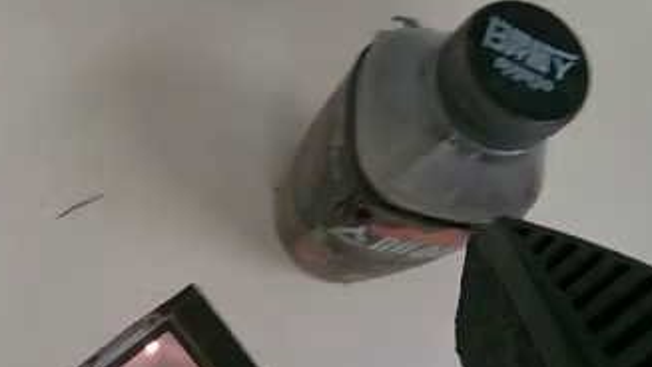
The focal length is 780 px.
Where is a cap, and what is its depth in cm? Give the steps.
Pixel: (513, 72)
Opposite edges: (457, 125), (568, 27)
Apparent size = √((568 - 457)² + (125 - 27)²) = 148 px
True size ≈ 4.1 cm
Distance = focal length · true size / apparent size = 780 · 4.1 / 148 = 21.6 cm
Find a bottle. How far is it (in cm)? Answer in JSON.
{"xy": [423, 148], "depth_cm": 23.5}
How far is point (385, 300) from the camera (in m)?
0.354
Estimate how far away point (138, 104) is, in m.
0.360
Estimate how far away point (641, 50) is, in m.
0.425
